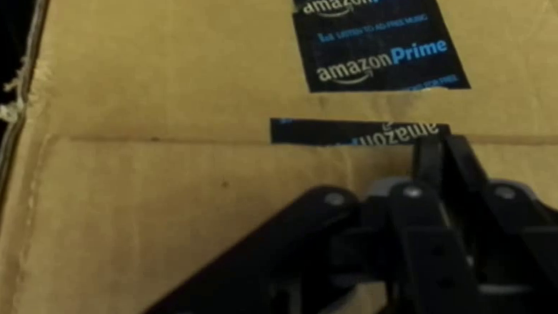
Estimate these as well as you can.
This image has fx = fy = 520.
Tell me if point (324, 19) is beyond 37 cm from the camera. no
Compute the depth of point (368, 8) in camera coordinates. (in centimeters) around 22.2 cm
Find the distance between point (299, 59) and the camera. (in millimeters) around 202 mm
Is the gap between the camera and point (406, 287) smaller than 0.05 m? no
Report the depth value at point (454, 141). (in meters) around 0.157 m
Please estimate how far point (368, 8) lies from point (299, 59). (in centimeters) around 4.5 cm
